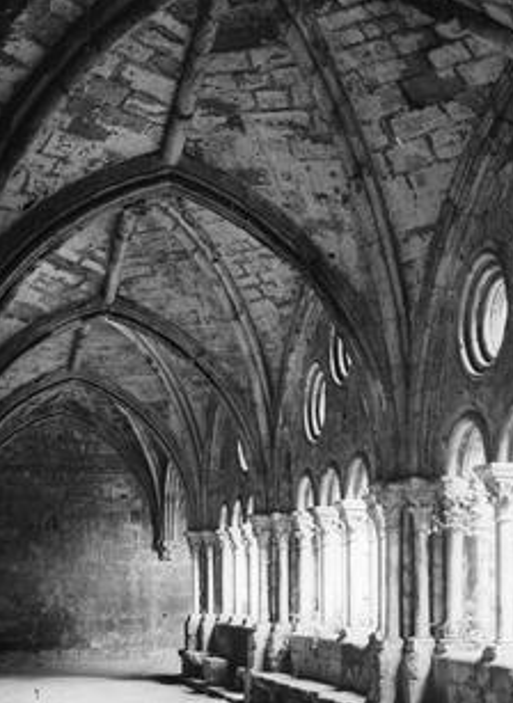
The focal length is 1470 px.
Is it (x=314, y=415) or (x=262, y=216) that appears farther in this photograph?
(x=314, y=415)

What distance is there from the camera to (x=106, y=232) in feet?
56.1

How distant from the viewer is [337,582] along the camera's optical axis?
59.2 ft

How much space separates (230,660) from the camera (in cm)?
2165

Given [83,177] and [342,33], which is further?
[83,177]

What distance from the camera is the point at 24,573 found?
31273 mm

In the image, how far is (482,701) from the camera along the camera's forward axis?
11.4m

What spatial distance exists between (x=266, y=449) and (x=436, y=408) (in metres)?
6.53

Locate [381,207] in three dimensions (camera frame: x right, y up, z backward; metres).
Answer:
(1.07, 1.24, -12.54)

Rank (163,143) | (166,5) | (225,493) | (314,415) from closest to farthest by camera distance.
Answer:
(166,5), (163,143), (314,415), (225,493)

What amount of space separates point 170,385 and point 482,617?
36.4ft

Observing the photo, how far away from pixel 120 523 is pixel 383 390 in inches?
734

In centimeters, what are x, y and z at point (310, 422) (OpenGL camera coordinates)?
(66, -87, -1790)

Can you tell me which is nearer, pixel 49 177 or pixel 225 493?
pixel 49 177

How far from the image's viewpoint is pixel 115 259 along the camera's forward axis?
17.7 meters

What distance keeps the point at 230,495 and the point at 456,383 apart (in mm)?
10843

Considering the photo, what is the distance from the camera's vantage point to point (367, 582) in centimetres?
1693

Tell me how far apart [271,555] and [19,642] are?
12993mm

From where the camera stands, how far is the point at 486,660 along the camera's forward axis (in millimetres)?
11343

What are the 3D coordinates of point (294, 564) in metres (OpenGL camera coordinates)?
(0.49, -2.73, -18.82)

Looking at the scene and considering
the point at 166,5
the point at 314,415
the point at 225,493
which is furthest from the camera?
the point at 225,493

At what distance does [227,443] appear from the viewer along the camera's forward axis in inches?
912

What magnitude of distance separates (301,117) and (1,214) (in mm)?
3107
